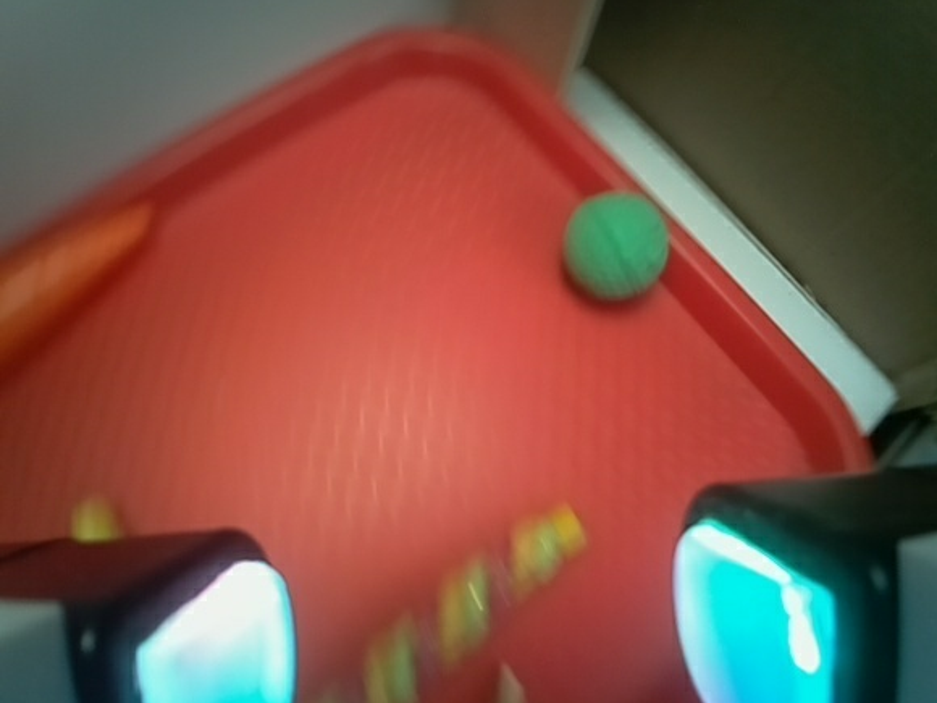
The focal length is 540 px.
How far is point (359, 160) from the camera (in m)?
0.247
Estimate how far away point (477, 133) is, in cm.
25.8
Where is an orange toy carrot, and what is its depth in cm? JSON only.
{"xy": [49, 275], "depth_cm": 20.5}
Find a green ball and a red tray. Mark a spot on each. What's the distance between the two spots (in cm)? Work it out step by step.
Green ball: at (616, 246), depth ~ 21.5 cm
Red tray: at (346, 361), depth ~ 21.9 cm
Gap in the image plane ~ 11.9 cm
Depth gap = 21.9 - 21.5 = 0.4 cm
Distance = sqrt(gap in the image plane**2 + depth gap**2) = sqrt(11.9**2 + 0.4**2) = 11.9 cm
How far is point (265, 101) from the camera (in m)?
0.244
